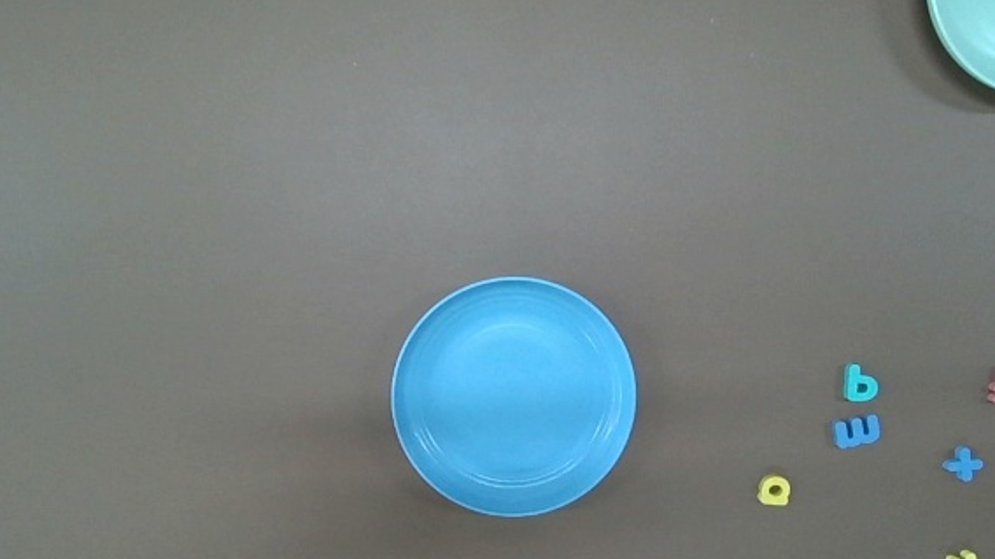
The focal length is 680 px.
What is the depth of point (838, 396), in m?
0.572
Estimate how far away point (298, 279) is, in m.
0.562
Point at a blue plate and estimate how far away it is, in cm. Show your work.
Pixel: (515, 372)
Edge pixels: (393, 396), (635, 396)
Size in the image = 635 - 393 = 242 px
True size ~ 19.5 cm
Depth = focal length * true size / size in the image = 680 * 19.5 / 242 = 54.8 cm
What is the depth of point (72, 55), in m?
0.541
